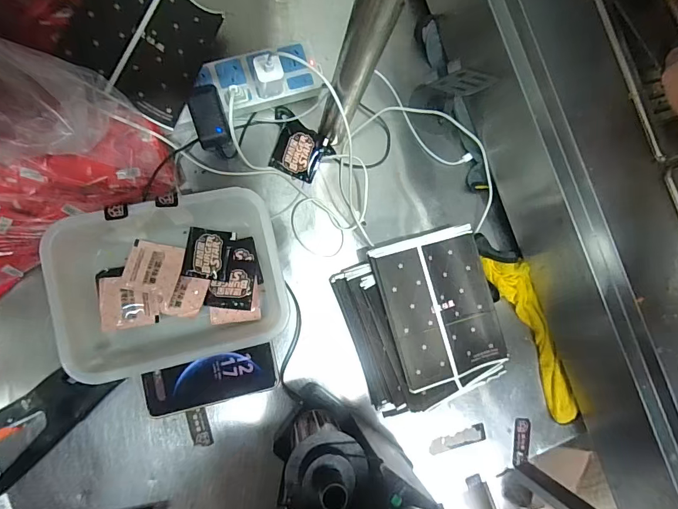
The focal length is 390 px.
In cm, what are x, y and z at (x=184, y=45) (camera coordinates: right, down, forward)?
(-19.4, -26.3, 49.7)

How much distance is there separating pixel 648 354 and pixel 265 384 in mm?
439

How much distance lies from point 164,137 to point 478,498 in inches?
56.59

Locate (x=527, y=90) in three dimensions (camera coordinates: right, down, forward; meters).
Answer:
(0.216, -0.188, 0.453)

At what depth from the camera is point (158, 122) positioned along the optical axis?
0.472 m

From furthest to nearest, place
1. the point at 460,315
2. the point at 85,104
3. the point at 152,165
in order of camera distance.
the point at 460,315, the point at 152,165, the point at 85,104

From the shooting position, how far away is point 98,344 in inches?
18.79

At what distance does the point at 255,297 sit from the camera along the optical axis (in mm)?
504

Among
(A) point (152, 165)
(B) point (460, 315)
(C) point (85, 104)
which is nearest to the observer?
(C) point (85, 104)

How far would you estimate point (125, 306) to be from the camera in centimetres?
47.9

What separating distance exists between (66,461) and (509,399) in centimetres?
57.6

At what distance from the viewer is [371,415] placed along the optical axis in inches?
21.23

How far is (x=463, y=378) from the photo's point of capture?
51.7 cm

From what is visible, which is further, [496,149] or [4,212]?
[496,149]

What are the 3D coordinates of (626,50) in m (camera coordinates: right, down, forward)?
(0.325, -0.230, 0.446)

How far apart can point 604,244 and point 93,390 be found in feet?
1.966

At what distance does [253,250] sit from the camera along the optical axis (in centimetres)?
51.3

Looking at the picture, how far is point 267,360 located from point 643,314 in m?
0.430

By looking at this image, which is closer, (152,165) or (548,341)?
(152,165)

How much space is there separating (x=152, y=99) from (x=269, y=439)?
1.469 ft

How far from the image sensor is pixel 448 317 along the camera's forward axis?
0.515 meters

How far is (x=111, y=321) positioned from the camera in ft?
1.551

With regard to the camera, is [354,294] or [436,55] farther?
[436,55]
